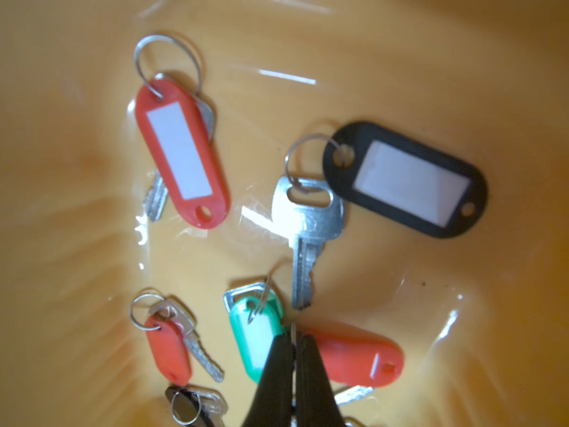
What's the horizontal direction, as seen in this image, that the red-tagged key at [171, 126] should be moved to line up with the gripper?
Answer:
Right.
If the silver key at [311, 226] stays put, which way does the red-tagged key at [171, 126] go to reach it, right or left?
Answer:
Right.
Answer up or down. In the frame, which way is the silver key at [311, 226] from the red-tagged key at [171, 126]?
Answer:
Down.
